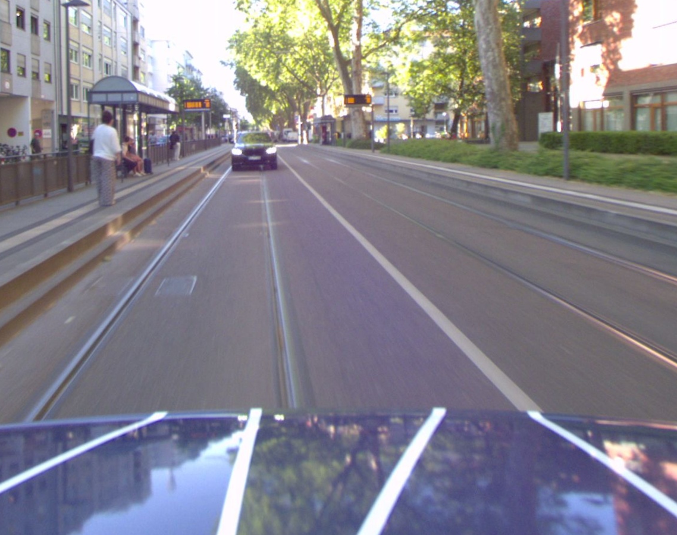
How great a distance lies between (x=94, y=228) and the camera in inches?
301

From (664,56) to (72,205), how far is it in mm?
27326

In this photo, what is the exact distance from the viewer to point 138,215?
9275mm

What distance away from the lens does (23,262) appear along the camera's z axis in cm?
566

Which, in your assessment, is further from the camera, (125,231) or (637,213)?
(637,213)

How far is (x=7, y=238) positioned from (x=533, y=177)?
42.6ft

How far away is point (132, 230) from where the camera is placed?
846 cm

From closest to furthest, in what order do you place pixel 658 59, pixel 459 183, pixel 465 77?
pixel 459 183 < pixel 658 59 < pixel 465 77

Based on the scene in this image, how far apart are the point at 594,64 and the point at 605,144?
6.14m

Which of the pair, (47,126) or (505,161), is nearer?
(505,161)

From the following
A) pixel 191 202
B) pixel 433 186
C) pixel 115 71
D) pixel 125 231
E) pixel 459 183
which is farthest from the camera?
pixel 115 71

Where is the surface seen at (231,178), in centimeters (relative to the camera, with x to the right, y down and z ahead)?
(-404, -330, 1964)

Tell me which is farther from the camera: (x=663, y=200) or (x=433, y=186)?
(x=433, y=186)

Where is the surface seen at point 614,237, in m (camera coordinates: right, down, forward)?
(3.75, -0.53, 8.34)

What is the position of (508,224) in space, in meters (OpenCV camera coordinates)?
(2.90, -0.86, 10.22)

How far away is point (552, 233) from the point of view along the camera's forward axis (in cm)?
935

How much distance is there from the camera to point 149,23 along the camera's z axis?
194ft

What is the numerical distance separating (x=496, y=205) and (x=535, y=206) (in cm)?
141

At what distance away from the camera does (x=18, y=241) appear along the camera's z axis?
22.6ft

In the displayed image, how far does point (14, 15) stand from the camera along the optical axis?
25616mm

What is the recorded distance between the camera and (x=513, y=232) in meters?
9.63

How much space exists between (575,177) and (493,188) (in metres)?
2.27

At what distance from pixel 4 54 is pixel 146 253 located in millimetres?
26576
